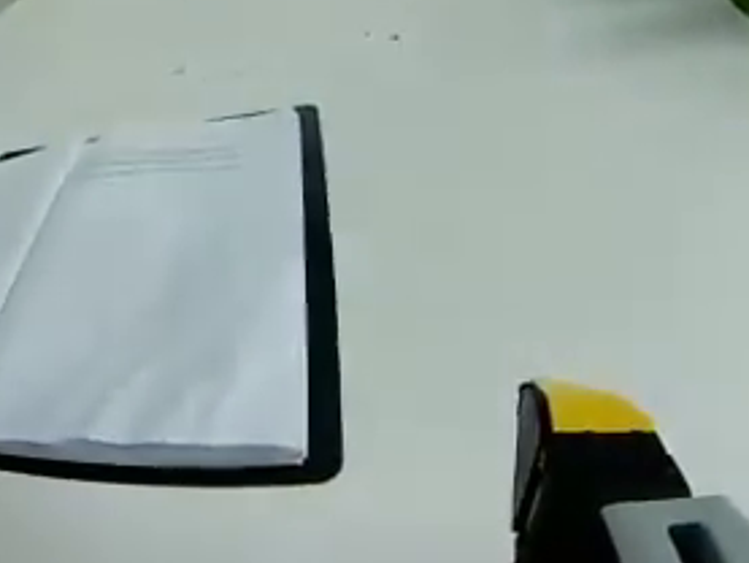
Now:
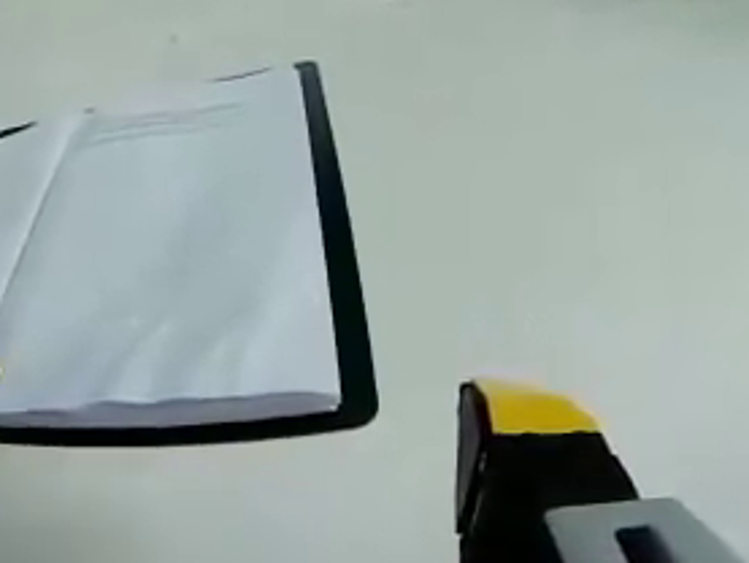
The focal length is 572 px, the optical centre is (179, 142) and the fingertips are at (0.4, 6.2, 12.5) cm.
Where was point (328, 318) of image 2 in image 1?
[303, 371]
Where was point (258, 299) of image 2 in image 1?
[236, 350]
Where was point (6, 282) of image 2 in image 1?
out of view
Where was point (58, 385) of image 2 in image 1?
[39, 419]
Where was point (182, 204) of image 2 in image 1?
[173, 246]
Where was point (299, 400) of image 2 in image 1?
[267, 453]
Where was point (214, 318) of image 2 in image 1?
[193, 367]
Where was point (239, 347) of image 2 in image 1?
[214, 398]
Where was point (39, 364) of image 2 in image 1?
[22, 396]
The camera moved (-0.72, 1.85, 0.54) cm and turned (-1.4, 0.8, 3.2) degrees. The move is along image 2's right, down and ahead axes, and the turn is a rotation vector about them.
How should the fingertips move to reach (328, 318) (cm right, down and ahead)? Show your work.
Same point in image 1: (303, 371)
Lens distortion: too large to triangulate
Depth ≈ 24.4 cm
Right of the camera ≈ 6.7 cm
Down from the camera ≈ 7.9 cm
From the fingertips = (right, down, depth) − fingertips = (6.7, 7.9, 24.4) − (0.4, 6.2, 12.5) = (6.3, 1.7, 11.9) cm
Is that point where the fingertips would close? no
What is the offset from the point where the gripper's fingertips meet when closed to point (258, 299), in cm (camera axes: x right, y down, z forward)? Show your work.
Same point in image 1: (236, 350)
Lens distortion: too large to triangulate
Depth ≈ 26.2 cm
Right of the camera ≈ 3.7 cm
Down from the camera ≈ 7.4 cm
From the fingertips = (right, down, depth) − fingertips = (3.7, 7.4, 26.2) − (0.4, 6.2, 12.5) = (3.3, 1.2, 13.7) cm
Is that point where the fingertips would close? no
